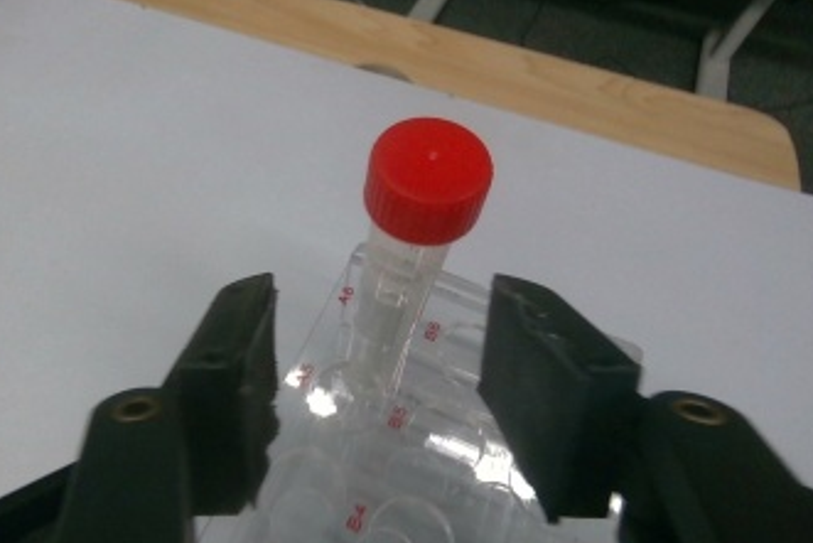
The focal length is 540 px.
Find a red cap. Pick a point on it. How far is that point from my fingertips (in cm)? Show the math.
Where the fingertips would meet: pixel (370, 320), depth: about 11.2 cm
Red cap: pixel (428, 180), depth: about 8.7 cm
Forward = object depth - fingertip depth = 8.7 - 11.2 = -2.5 cm
Right of the fingertips: about 0.7 cm
Down from the fingertips: about -2.4 cm
Total distance = sqrt(forward^2 + right^2 + down^2) = sqrt((-2.5)^2 + 0.7^2 + (-2.4)^2) = 3.5 cm
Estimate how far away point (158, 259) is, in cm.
22.9
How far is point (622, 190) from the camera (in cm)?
26.4
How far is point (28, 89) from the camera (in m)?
0.286
